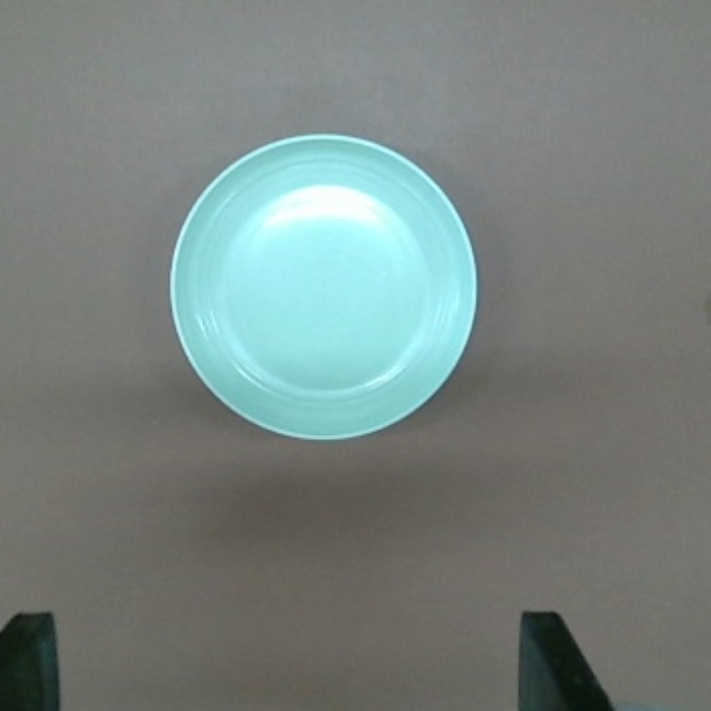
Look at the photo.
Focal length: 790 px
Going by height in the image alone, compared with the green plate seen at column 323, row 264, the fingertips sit lower.
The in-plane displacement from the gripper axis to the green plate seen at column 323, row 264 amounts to 0.002 m left and 0.076 m up.
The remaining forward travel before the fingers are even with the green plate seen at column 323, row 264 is 0.369 m.
